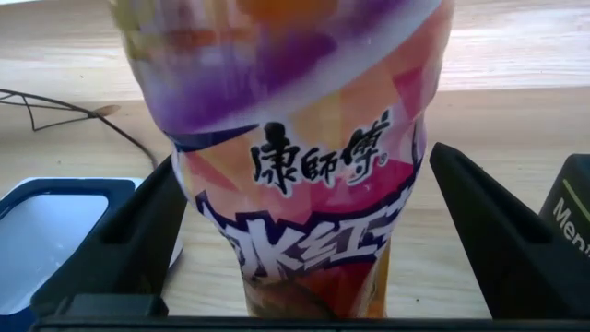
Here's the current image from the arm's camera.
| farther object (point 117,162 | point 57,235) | point 117,162 |
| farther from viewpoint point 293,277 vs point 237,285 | point 237,285 |
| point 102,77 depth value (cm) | 46.8 |
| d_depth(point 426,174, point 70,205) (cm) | 7.4 |
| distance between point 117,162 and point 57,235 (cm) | 16.7 |
